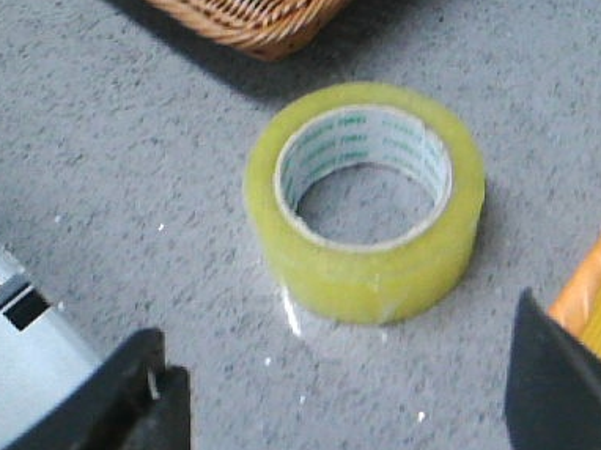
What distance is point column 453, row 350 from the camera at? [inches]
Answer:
14.0 inches
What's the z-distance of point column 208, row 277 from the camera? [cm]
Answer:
38.7 centimeters
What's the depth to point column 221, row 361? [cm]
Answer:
36.4 centimeters
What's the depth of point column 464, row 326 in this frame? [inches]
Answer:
14.2 inches
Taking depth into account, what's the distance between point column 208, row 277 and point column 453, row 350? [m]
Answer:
0.123 meters
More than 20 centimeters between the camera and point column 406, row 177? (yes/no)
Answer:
yes
